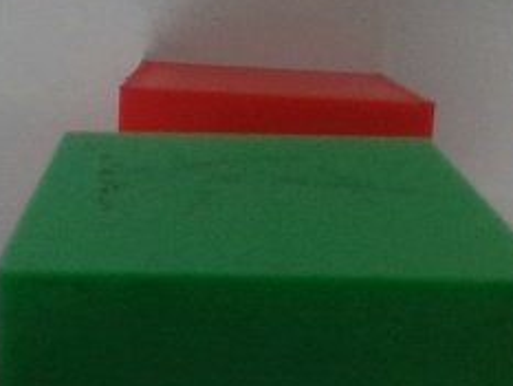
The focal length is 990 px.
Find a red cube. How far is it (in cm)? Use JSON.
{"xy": [276, 100], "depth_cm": 17.4}
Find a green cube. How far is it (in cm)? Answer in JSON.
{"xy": [274, 323], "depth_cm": 9.3}
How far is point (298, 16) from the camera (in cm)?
20.3
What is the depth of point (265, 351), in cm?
9.3
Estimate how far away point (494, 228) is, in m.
0.11
